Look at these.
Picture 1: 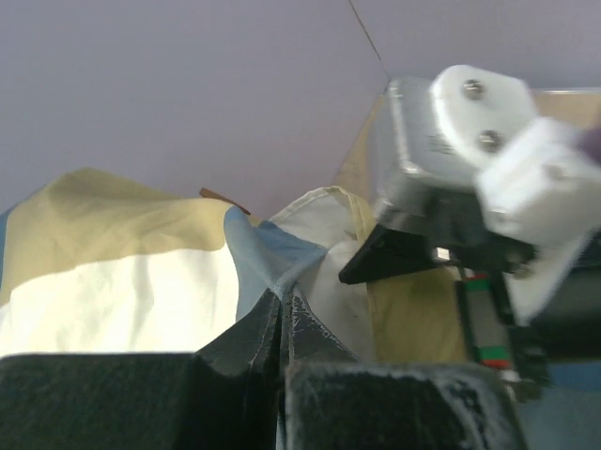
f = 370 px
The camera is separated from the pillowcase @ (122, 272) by 24.0 cm.
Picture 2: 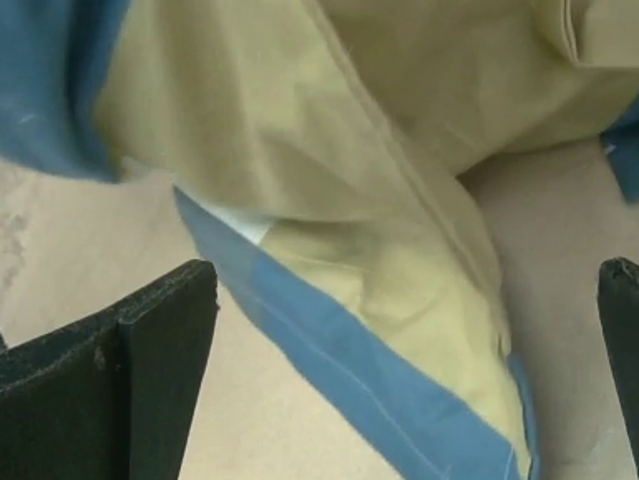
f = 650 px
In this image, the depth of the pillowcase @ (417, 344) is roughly 24.5 cm.
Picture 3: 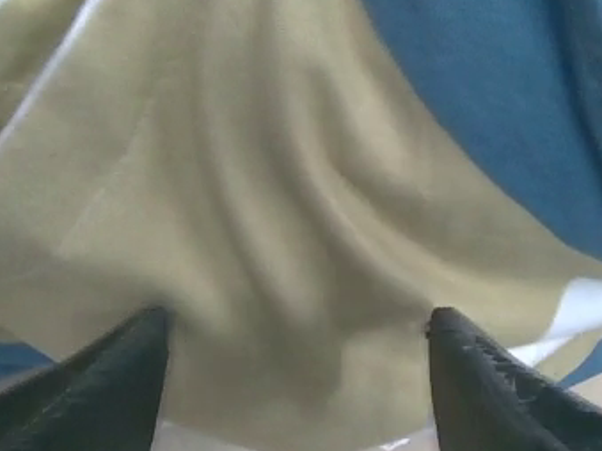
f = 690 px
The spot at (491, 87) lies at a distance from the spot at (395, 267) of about 4.1 cm.
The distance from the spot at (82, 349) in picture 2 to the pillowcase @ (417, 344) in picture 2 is 16.3 cm.
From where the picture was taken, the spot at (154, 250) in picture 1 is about 24.2 cm away.
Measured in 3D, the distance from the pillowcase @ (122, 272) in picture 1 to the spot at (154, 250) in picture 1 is 2.5 cm.
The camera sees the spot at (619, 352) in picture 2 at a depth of 13.1 cm.
